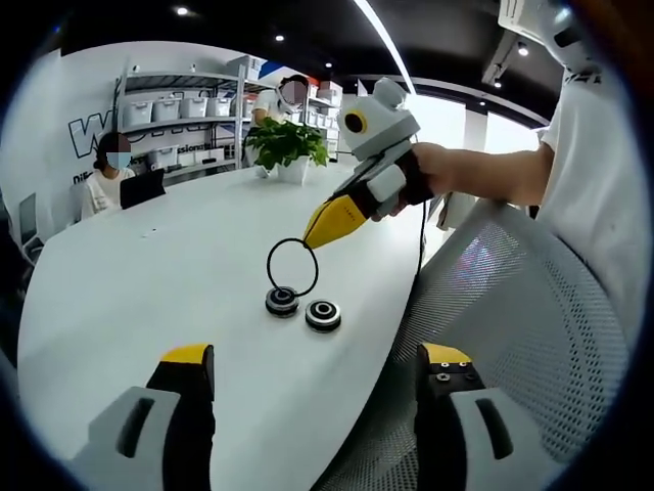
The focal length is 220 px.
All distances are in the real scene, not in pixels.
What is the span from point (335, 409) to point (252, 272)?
0.242 metres

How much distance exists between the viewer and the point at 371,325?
253mm

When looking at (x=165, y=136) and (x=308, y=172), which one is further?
(x=165, y=136)

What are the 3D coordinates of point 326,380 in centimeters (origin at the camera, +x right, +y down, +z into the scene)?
(0.4, 13.0, 18.6)

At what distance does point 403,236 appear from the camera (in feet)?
1.636

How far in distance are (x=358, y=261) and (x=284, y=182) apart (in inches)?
26.44

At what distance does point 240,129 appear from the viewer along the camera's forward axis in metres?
2.188

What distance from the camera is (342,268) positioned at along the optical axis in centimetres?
36.4

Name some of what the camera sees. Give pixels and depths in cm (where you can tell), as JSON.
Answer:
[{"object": "mesh chair", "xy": [491, 308]}, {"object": "wheels", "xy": [283, 301], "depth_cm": 25.7}, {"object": "ring", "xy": [293, 266]}]

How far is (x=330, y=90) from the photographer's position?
12.005 ft

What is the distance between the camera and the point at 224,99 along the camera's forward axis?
1.839 metres

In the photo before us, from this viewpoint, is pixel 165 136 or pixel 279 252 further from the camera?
pixel 165 136

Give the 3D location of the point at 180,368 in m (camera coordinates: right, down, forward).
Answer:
(-0.064, 0.054, 0.070)

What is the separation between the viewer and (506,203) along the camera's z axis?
0.221m

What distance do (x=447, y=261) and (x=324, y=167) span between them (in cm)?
129.9

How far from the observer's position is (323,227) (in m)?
0.164

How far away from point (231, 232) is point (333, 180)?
2.327 ft
